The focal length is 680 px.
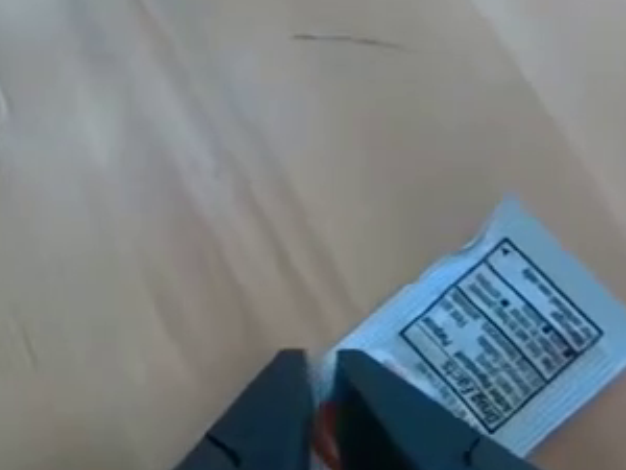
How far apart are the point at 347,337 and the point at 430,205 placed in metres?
0.03

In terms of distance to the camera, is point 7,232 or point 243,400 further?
point 7,232

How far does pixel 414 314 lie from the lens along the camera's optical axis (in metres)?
0.11

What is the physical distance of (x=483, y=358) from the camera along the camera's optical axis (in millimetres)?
106

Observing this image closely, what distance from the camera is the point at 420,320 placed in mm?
107

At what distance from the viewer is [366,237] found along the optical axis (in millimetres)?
109

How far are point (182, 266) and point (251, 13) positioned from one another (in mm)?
44

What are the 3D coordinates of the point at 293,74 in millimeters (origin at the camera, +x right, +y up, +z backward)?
(-3, 27, -113)

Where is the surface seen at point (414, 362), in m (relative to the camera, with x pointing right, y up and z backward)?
(0.015, -0.020, -0.105)

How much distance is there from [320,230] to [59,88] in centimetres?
4.9

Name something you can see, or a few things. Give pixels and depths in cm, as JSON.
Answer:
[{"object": "packet", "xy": [497, 326], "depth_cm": 10.7}]

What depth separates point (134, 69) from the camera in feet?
0.37

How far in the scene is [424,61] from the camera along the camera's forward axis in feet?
0.38

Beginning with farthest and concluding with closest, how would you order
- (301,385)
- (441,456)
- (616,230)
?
1. (616,230)
2. (301,385)
3. (441,456)

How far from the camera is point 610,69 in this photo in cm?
11.7

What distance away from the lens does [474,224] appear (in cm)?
11.0

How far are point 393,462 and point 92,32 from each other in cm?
8.4
